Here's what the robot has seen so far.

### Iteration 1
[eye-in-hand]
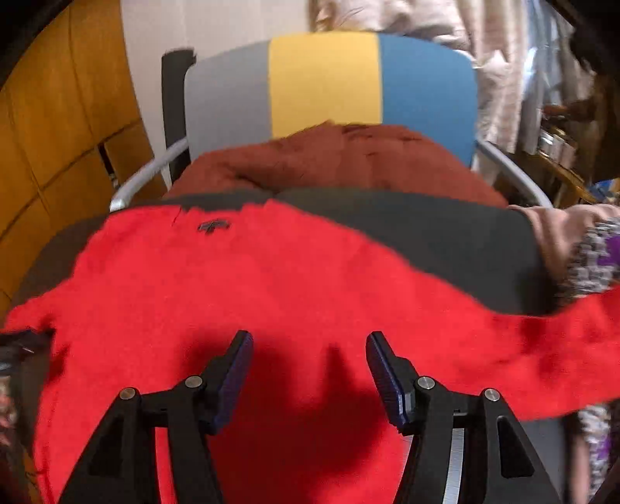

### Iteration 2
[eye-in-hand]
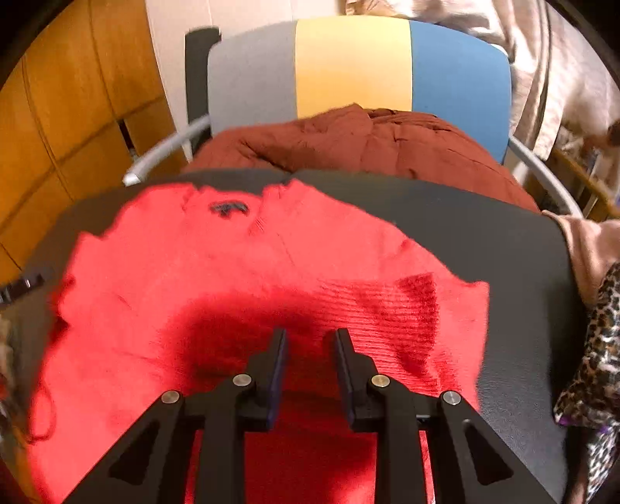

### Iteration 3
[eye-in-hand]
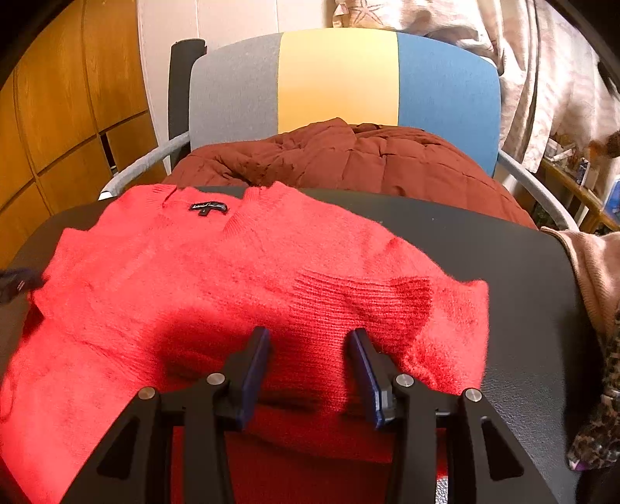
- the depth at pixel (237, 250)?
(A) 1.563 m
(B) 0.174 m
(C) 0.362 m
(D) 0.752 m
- B
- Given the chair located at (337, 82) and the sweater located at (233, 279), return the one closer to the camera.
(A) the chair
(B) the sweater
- B
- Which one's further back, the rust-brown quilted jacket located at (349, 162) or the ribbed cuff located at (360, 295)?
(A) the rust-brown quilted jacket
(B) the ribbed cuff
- A
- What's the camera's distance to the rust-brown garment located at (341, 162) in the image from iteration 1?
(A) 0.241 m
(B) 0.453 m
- B
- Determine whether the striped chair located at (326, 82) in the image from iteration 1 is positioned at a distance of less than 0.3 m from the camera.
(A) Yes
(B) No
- B
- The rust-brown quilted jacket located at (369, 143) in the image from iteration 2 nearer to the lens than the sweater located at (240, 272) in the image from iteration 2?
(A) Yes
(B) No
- B
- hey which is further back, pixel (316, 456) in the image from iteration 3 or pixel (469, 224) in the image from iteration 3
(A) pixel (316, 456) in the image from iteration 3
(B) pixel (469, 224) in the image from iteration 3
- B
